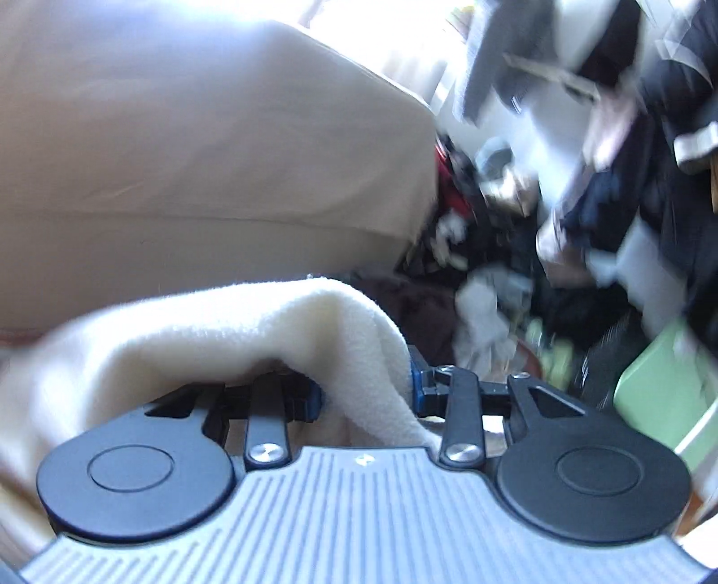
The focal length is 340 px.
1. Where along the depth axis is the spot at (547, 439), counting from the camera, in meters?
0.066 m
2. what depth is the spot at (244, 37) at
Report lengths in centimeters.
40.3 cm
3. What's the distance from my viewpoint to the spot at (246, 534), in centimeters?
4.6 cm
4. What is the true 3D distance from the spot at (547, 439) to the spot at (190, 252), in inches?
23.8 in
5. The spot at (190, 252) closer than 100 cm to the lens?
yep
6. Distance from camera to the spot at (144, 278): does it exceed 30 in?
nope
